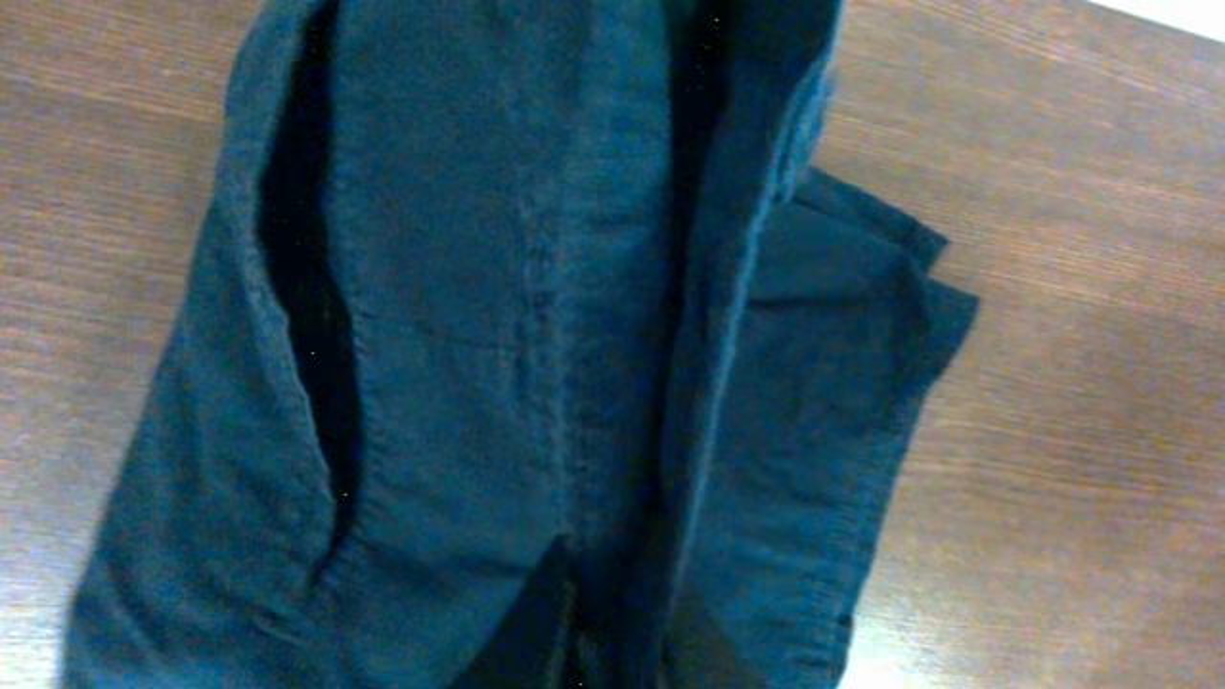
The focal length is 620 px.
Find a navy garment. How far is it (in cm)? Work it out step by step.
Pixel: (508, 180)
Opposite edges: (167, 344), (957, 344)
Apparent size = 957 - 167 = 790 px
Real size ≈ 33.4 cm
Distance = focal length · real size / apparent size = 620 · 33.4 / 790 = 26.2 cm
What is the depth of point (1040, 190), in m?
0.302
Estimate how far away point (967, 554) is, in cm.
29.4
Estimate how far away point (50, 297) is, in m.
0.223
